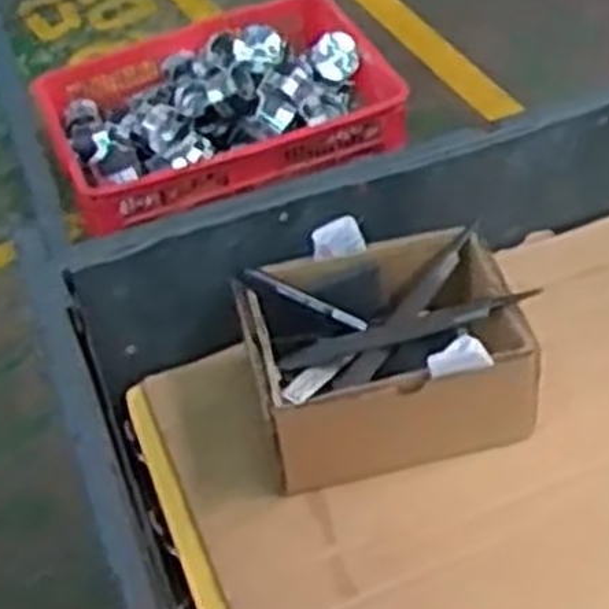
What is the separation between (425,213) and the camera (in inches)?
34.86

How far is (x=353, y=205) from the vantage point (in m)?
0.855

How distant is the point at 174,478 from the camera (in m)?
0.795

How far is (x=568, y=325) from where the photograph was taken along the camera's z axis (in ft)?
2.821

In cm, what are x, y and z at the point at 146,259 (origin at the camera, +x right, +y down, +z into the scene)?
(-12.3, -3.5, 82.8)

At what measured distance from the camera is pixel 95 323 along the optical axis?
822 millimetres

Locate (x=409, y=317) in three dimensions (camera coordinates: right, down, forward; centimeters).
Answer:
(8.1, 1.0, 81.8)

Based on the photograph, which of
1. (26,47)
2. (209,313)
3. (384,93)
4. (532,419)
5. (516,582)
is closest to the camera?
(516,582)

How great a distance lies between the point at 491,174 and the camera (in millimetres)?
894

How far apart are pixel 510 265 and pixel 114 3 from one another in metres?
1.791

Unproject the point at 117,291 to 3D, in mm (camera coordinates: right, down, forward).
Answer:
(-144, -11, 821)

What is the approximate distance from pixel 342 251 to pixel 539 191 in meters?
0.210

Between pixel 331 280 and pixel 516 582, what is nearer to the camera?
pixel 516 582

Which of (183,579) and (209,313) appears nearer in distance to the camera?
(183,579)

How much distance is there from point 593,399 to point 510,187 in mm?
204

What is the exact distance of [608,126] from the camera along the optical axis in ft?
2.974

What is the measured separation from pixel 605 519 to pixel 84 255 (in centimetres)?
42.8

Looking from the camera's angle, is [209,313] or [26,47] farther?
[26,47]

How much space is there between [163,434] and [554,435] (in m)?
0.296

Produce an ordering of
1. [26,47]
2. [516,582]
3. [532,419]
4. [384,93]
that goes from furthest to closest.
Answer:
[26,47] → [384,93] → [532,419] → [516,582]

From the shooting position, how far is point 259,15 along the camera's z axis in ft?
6.833

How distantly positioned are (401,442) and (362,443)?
0.092 feet

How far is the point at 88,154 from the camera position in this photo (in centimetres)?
198.2
